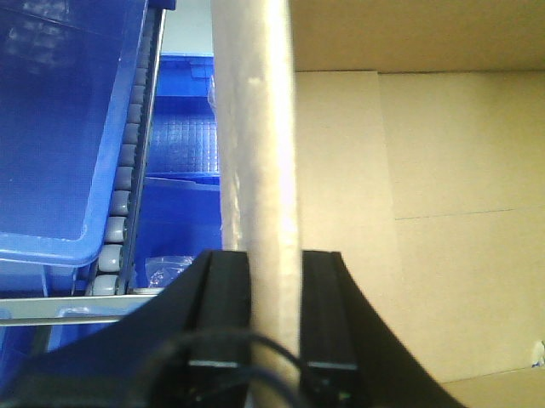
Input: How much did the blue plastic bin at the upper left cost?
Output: The photo can't show what the bin cost.
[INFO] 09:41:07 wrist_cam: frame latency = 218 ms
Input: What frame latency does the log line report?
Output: The log line reports a frame latency of 218 ms.
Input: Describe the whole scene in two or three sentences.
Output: A pale, tube-like part and a blurry black gripper fill the middle and bottom of the view. Blue plastic bins and a track of grey rollers are on the left, and plain brown cardboard takes up the right side.
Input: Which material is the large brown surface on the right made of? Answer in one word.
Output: Cardboard
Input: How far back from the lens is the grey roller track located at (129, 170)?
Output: 21 inches.
